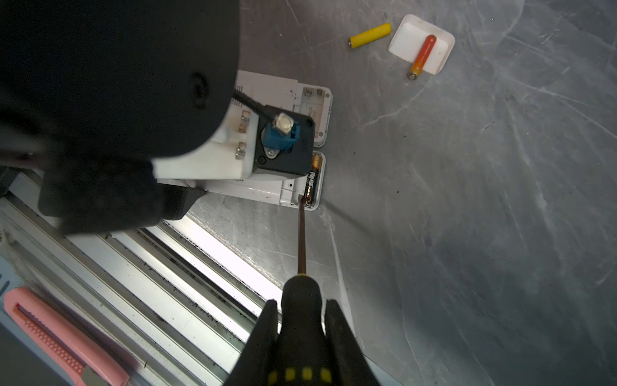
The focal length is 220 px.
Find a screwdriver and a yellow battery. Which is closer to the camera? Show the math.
Screwdriver: at (299, 366), depth: about 6.2 cm
Yellow battery: at (380, 31), depth: about 21.9 cm
Comparison: 6.2 < 21.9
Closer: screwdriver
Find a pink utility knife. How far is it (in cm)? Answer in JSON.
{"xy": [71, 349], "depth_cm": 19.4}
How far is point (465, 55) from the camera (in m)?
0.222
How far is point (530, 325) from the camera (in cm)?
19.6
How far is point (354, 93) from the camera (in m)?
0.223
